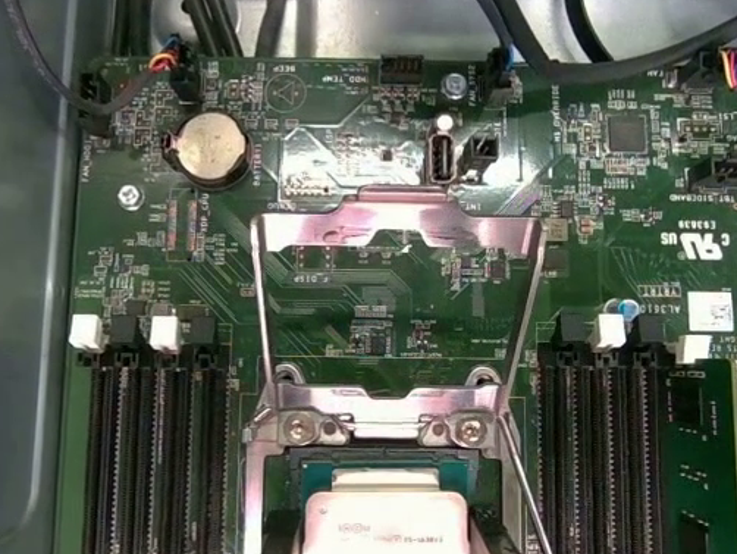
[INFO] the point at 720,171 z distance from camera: 16.7 cm.
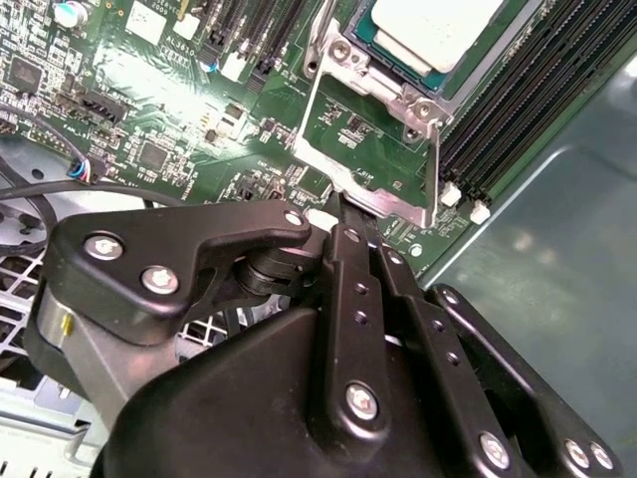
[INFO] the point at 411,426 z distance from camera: 7.2 cm.
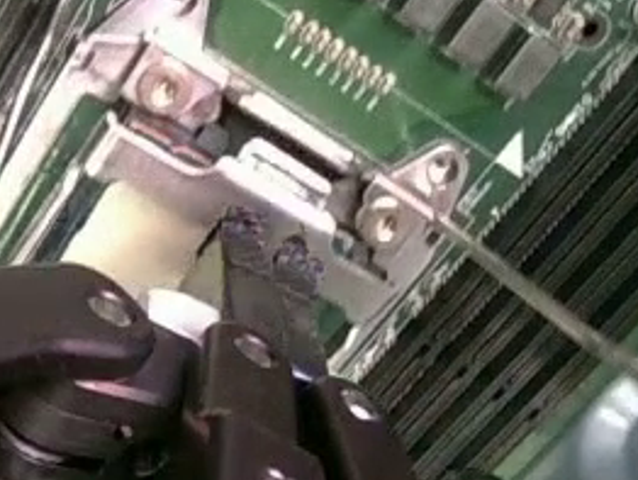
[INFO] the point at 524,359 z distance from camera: 19.9 cm.
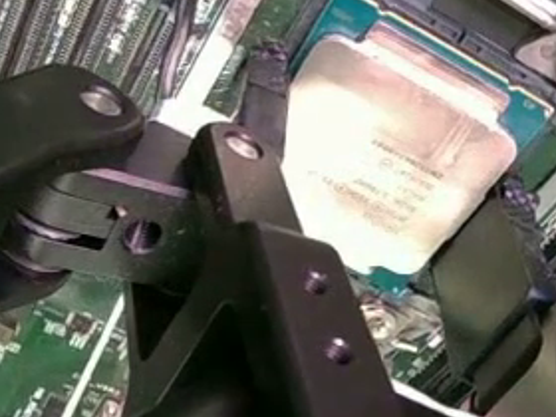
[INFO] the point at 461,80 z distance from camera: 13.8 cm.
